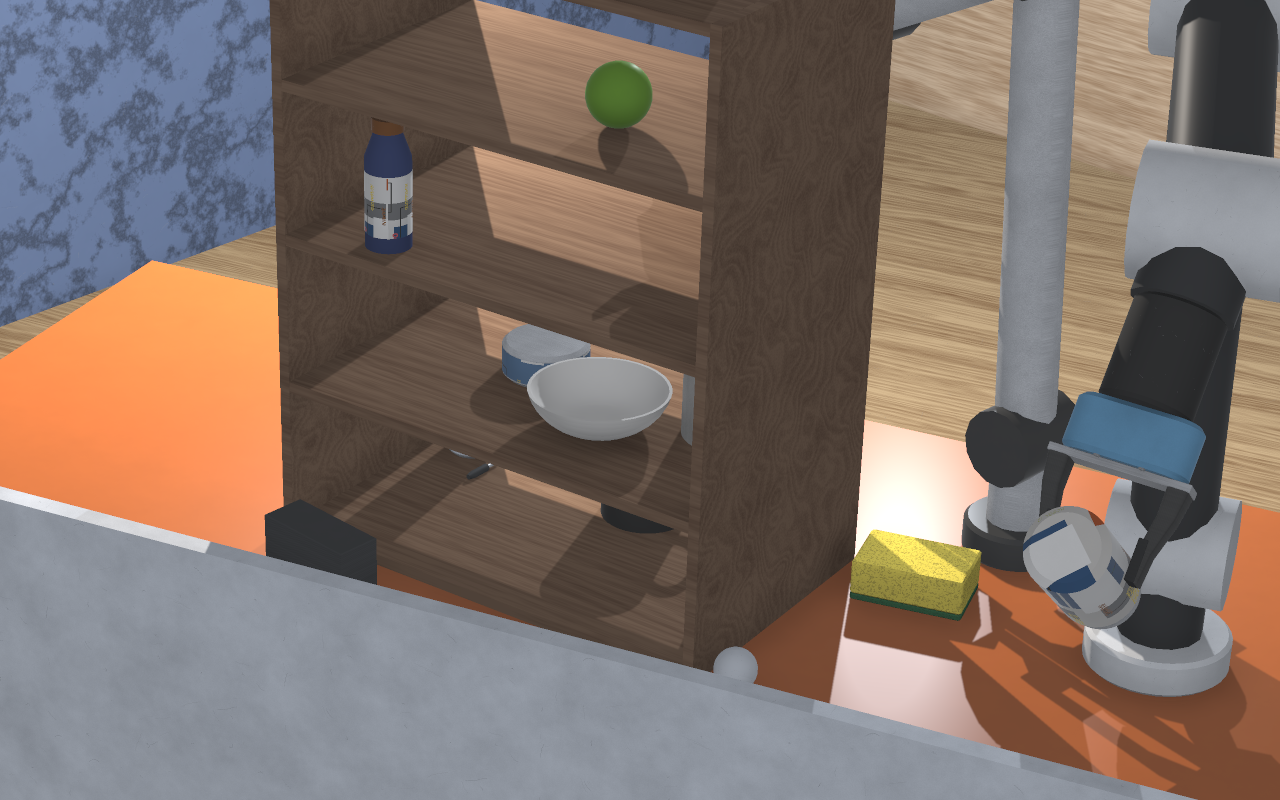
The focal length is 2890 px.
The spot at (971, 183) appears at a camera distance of 5.99 meters.
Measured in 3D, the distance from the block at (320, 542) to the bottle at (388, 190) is 0.34 meters.
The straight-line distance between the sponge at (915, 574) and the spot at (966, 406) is 2.38 meters.
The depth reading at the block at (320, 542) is 2.69 meters.
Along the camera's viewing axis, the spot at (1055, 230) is 2.67 meters out.
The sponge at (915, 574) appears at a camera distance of 2.71 meters.
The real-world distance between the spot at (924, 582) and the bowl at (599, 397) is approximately 0.35 meters.
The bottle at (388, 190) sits 2.62 meters from the camera.
